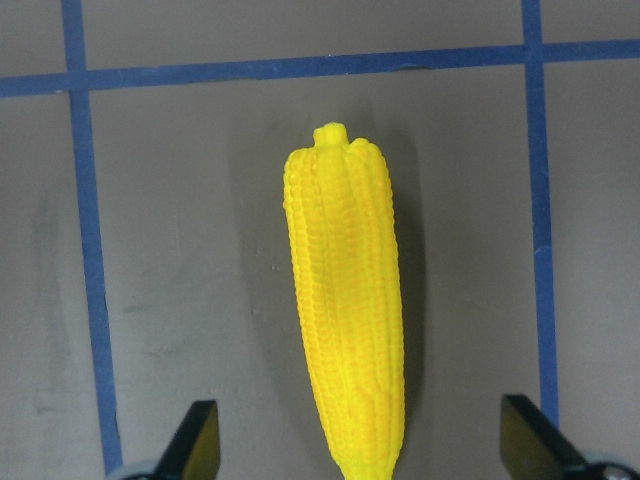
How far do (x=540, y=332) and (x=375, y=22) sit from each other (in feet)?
0.61

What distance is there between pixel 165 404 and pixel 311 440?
80mm

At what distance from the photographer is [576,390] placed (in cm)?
25.3

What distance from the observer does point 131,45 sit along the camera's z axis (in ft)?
0.77

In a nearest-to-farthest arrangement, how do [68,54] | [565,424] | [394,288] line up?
1. [394,288]
2. [68,54]
3. [565,424]

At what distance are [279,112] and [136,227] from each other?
94 millimetres

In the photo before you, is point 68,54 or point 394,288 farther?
point 68,54

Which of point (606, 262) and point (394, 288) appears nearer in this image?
point (394, 288)

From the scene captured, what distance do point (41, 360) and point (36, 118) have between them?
0.410 feet

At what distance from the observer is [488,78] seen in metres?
0.24

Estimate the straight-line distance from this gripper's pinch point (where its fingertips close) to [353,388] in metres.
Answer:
0.05

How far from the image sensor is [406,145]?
241mm

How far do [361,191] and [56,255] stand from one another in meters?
0.16

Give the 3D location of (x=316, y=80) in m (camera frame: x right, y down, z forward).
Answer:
(-0.003, -0.082, 0.237)

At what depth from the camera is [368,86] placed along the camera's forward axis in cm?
23.8

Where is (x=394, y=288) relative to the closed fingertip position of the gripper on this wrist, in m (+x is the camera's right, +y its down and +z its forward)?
(0.021, -0.037, 0.049)

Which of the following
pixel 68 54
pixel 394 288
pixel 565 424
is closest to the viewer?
pixel 394 288

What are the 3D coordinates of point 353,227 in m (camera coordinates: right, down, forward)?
(0.014, -0.006, 0.198)

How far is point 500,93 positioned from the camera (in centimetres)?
24.0

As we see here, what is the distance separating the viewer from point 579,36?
0.24 meters

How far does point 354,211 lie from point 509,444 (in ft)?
0.34

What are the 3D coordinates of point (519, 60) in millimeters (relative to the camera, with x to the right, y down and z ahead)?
(102, -94, 239)

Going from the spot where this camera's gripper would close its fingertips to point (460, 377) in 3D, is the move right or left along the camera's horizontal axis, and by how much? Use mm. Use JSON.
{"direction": "right", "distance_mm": 63}

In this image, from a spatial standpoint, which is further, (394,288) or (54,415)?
(54,415)

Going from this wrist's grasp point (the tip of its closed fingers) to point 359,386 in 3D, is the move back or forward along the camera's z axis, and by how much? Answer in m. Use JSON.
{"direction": "forward", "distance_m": 0.048}

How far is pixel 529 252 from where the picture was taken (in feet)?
0.81

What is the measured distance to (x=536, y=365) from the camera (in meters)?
0.25
